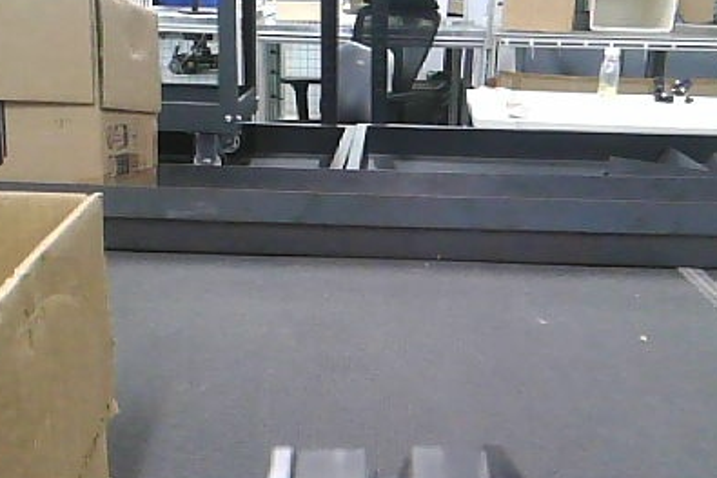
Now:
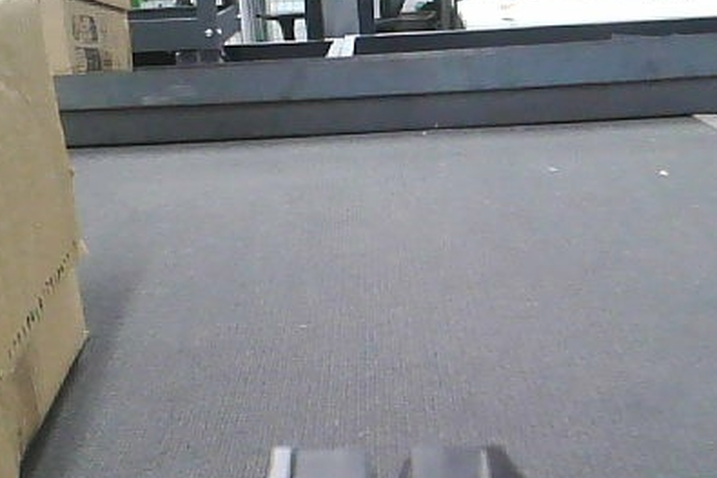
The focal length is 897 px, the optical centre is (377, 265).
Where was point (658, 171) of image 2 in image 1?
[638, 336]
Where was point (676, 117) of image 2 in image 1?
[661, 268]
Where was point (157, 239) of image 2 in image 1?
[174, 370]
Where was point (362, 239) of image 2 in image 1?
[363, 389]
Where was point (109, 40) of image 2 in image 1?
[138, 143]
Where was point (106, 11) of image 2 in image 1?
[138, 117]
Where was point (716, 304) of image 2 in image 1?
out of view
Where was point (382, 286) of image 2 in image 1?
[378, 449]
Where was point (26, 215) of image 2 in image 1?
[76, 404]
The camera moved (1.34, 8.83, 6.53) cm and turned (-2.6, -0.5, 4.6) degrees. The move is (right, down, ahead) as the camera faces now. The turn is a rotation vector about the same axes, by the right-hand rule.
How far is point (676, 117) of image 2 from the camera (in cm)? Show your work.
Match in image 1: (661, 268)
Lens distortion: small
Corrected for the turn = (661, 268) rotated by (2.6, 0.5, -4.6) degrees = (668, 204)
Disparity in y = 204 - 117 = 87 px
Pixels from centre = 204 - 265 = -61 px
Depth = (focal length * move down - pixels from centre * move ahead) / disparity = (897 * 8.83 - (-61) * 6.53) / 87 = (7920.51 - (-398.33)) / 87 = 8318.84 / 87 = 95.6 cm
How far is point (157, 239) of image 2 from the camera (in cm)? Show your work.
Match in image 1: (174, 370)
Lens distortion: small
Corrected for the turn = (174, 370) rotated by (2.6, 0.5, -4.6) degrees = (191, 344)
Disparity in y = 344 - 239 = 105 px
Pixels from centre = 344 - 265 = 79 px
Depth = (focal length * move down - pixels from centre * move ahead) / disparity = (897 * 8.83 - 79 * 6.53) / 105 = (7920.51 - 515.87) / 105 = 7404.64 / 105 = 70.5 cm
